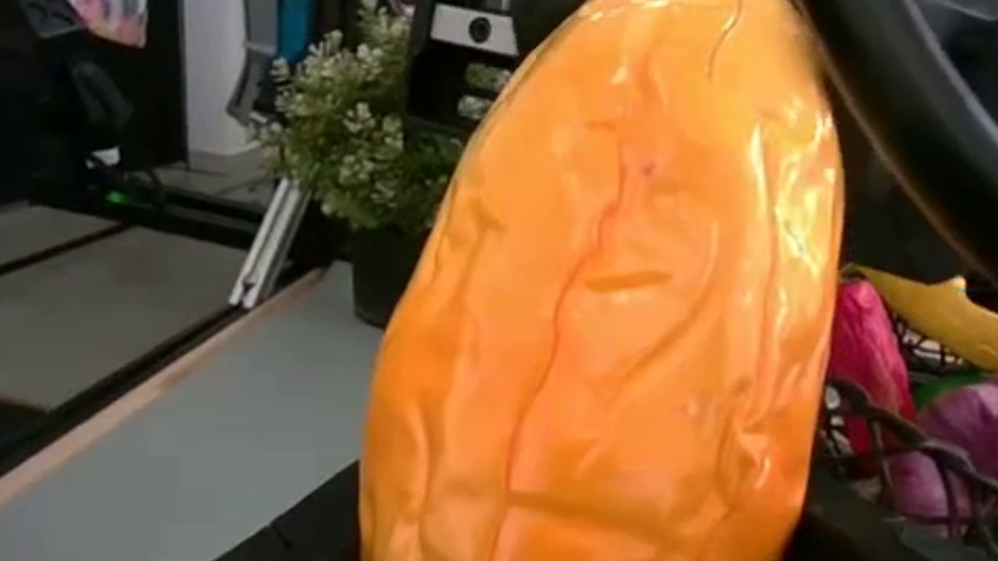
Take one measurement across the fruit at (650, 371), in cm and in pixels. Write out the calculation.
True span ≈ 5.0 cm
Opposite edges: (383, 337), (820, 394)
Span in pixels = √((820 - 383)² + (394 - 337)²) = 441 px
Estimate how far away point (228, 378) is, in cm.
41.0
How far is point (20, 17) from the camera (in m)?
0.54
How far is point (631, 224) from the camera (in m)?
0.07
